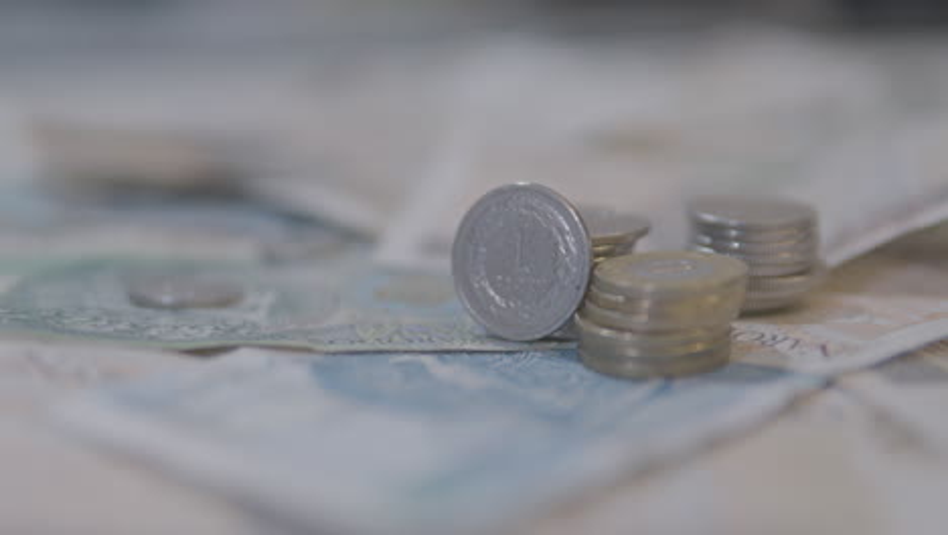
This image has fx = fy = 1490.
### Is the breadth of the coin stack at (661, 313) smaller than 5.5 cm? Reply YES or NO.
YES

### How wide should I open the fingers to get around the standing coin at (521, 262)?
2.3 cm

